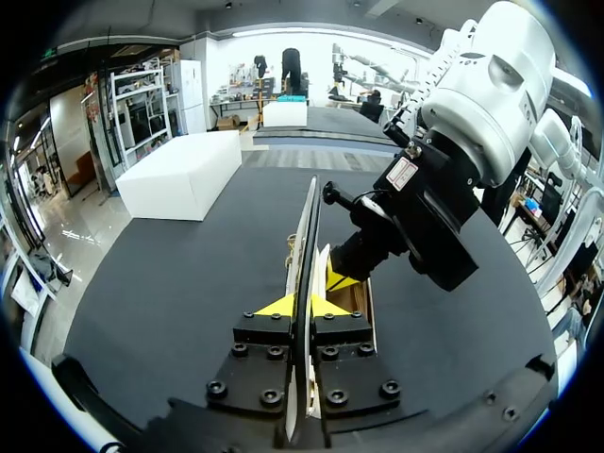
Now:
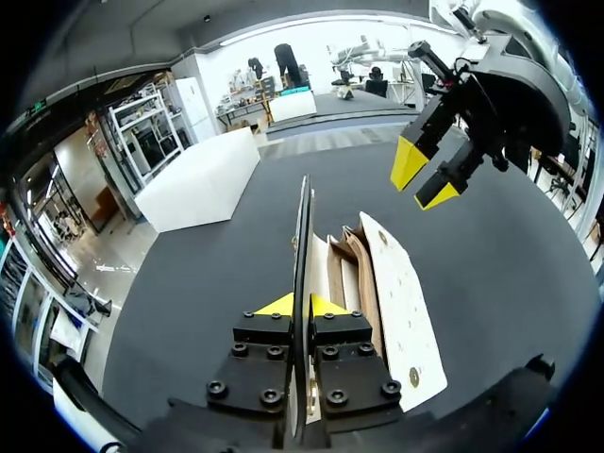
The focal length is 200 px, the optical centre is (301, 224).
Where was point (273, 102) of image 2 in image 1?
[267, 106]
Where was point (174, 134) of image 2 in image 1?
[165, 114]
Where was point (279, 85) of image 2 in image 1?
[278, 88]
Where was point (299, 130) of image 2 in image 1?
[285, 141]
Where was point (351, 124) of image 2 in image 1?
[337, 144]
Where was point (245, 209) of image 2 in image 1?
[219, 213]
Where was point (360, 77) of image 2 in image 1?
[358, 98]
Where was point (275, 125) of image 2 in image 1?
[263, 131]
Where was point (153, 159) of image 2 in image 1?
[139, 135]
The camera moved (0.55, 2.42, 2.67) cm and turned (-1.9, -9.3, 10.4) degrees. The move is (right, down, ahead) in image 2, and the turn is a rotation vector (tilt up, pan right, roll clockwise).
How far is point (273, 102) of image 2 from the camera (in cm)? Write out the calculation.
In image 1: (267, 106)
Lens distortion: too large to triangulate
Depth ≈ 129.2 cm
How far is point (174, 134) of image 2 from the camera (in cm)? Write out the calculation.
In image 1: (165, 114)
Lens distortion: too large to triangulate
Depth ≈ 278.8 cm
